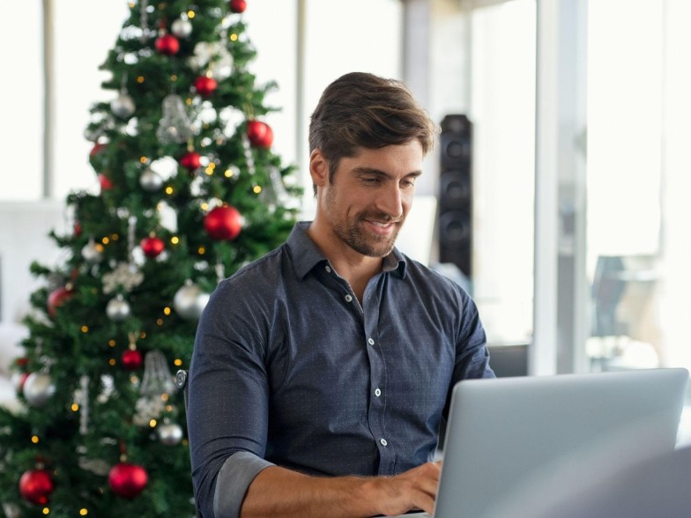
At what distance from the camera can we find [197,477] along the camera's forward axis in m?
1.58

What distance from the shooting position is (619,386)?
3.92ft

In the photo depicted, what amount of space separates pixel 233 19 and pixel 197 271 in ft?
2.85

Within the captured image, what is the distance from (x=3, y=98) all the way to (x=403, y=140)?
5724mm

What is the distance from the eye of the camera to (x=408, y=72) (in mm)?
8185

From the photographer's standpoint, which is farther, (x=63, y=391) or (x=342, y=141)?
(x=63, y=391)

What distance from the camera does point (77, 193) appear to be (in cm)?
295

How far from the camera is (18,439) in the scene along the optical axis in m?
2.93

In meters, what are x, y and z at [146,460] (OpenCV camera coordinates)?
(-0.55, 0.56, 2.76)

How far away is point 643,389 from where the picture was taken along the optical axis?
3.99 feet

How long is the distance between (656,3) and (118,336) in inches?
84.0

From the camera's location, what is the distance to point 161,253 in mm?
2839

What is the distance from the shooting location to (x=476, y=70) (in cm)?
805

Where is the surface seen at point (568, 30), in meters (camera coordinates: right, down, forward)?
(0.78, -0.80, 3.49)

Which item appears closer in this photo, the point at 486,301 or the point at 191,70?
the point at 191,70

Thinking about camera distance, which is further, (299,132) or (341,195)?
(299,132)

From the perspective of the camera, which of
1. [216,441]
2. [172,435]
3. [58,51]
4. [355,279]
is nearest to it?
[216,441]

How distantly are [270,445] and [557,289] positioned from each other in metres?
2.08

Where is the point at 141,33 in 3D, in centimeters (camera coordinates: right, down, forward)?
(-60, -66, 292)

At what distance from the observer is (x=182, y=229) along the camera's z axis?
2.83m

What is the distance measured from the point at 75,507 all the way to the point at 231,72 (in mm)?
1317

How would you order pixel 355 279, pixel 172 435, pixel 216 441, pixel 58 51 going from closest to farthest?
pixel 216 441
pixel 355 279
pixel 172 435
pixel 58 51

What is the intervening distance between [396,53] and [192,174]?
564cm
